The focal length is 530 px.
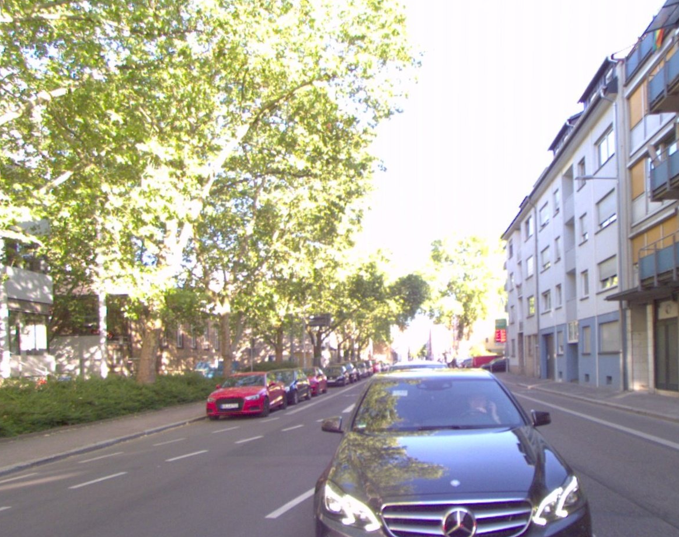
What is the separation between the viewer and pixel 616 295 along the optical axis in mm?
21232

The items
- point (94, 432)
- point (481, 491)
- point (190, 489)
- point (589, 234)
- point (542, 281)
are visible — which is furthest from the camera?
point (542, 281)

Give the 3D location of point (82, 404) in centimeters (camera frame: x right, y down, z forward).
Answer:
(-699, 383, 1533)

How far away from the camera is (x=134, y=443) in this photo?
12.9 meters

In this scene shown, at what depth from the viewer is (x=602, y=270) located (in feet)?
76.5

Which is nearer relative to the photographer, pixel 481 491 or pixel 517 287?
pixel 481 491

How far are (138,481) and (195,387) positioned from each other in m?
15.4

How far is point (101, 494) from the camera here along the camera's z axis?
24.6 feet

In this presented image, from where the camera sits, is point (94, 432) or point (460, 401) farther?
point (94, 432)

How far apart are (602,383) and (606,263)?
540cm

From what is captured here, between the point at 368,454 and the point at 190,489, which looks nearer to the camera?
the point at 368,454

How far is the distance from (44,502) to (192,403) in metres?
14.7

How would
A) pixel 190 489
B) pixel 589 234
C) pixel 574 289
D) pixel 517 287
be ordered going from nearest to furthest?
1. pixel 190 489
2. pixel 589 234
3. pixel 574 289
4. pixel 517 287

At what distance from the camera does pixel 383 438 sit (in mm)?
5170

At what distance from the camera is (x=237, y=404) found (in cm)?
1593

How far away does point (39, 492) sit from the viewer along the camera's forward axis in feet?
26.0

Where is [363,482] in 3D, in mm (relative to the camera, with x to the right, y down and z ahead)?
(170, 1426, 3362)

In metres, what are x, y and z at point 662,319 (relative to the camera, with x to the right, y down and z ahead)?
(11.35, 1.72, 17.22)

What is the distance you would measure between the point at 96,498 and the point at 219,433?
6.57 m

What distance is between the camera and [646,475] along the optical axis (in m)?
6.57

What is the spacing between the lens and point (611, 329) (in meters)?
22.0

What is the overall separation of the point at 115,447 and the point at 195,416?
580 cm

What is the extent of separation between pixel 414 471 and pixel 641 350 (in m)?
19.4
